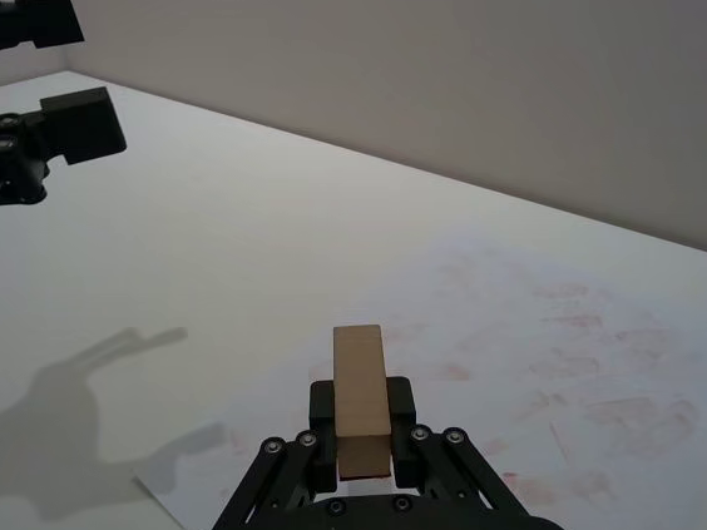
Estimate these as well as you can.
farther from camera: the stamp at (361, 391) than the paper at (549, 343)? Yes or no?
no

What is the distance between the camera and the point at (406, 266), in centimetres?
approximately 36.8 centimetres

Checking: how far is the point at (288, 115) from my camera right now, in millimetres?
approximately 552 millimetres

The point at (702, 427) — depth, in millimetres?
approximately 263 millimetres

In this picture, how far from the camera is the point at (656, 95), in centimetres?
approximately 35.7 centimetres

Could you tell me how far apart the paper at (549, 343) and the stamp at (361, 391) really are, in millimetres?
approximately 185 millimetres

